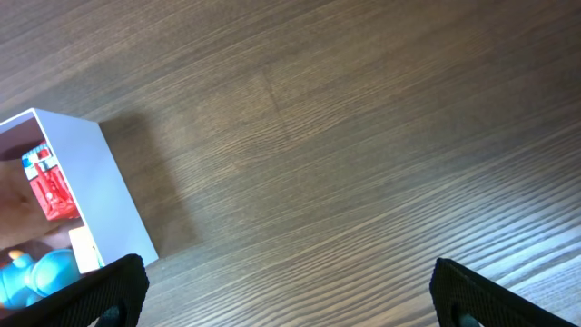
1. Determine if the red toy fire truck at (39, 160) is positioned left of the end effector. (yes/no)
Yes.
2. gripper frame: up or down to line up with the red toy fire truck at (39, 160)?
Down.
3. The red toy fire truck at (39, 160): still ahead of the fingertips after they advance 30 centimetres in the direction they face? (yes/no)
No.
